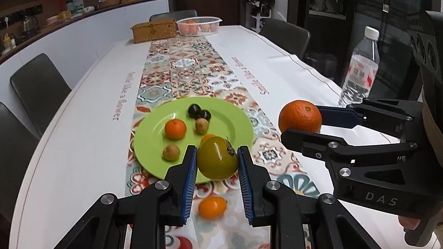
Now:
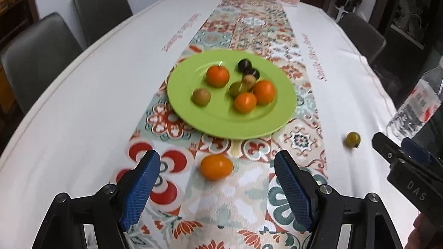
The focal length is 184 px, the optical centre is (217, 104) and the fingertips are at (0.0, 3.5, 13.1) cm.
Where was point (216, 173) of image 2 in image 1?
[215, 212]
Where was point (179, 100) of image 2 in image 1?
[153, 163]
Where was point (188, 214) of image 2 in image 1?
out of view
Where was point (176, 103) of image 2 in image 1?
[150, 167]
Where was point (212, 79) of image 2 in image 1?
[172, 133]
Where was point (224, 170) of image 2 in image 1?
[220, 207]
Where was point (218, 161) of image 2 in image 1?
[212, 202]
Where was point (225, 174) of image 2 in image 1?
[222, 210]
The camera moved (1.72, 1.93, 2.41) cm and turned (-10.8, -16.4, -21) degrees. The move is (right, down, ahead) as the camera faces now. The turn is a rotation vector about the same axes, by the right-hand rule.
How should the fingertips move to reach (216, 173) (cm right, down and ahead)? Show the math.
In image 1: (215, 212)
Lens distortion: too large to triangulate
Depth ≈ 19.6 cm
Right of the camera ≈ -0.1 cm
Down from the camera ≈ 7.8 cm
Offset = (right, down, depth) - fingertips = (-0.1, 7.8, 19.6) - (0.0, 3.5, 13.1) = (-0.1, 4.3, 6.5) cm
Would the fingertips close on that exact spot? no
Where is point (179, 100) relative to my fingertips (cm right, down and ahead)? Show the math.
In image 1: (153, 163)
Lens distortion: too large to triangulate
Depth ≈ 27.4 cm
Right of the camera = (x - centre x) × depth / focal length = (179 - 217) × 27.4 / 184 = -5.7 cm
Down from the camera = (y - centre y) × depth / focal length = (100 - 104) × 27.4 / 184 = -0.6 cm
Offset = (right, down, depth) - fingertips = (-5.7, -0.6, 27.4) - (0.0, 3.5, 13.1) = (-5.7, -4.1, 14.3) cm
Would the fingertips close on that exact spot? no
